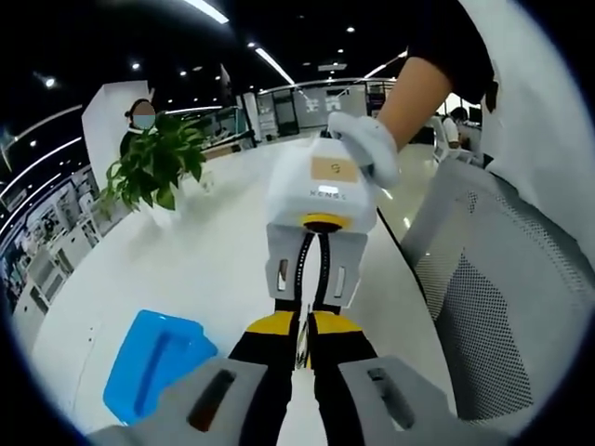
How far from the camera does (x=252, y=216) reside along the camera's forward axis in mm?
467

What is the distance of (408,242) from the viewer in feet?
0.941

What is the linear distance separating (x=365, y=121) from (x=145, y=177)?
537mm

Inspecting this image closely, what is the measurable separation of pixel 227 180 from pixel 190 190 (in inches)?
8.38

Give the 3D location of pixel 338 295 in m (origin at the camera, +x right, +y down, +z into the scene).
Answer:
(0.030, 0.059, 0.150)

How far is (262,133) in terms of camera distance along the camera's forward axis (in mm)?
5261

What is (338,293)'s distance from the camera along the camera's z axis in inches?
5.94

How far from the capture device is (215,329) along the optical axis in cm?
21.6

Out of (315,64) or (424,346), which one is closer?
(424,346)

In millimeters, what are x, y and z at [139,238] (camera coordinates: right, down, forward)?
(-545, 48, 495)

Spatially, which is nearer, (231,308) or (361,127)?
(361,127)

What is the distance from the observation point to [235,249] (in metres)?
0.365

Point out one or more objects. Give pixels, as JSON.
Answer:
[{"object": "grey mesh chair", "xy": [502, 307]}, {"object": "tweezers", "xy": [301, 349]}]

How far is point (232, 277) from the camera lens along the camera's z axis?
299 millimetres

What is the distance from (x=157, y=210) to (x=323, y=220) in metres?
0.620

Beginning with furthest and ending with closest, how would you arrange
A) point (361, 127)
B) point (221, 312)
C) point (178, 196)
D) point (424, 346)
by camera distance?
point (178, 196) > point (221, 312) > point (424, 346) > point (361, 127)

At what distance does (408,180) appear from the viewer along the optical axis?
2570mm

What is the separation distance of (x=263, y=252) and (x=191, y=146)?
374 millimetres
